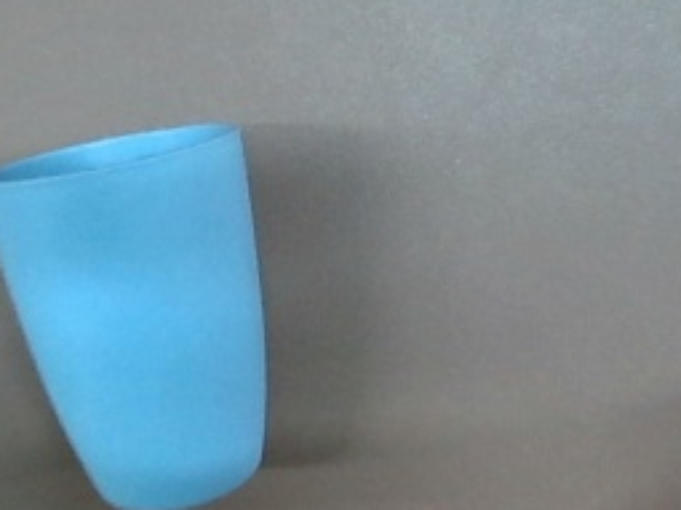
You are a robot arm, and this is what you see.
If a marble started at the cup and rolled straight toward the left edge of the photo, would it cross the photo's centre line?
no
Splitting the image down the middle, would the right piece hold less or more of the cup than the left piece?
less
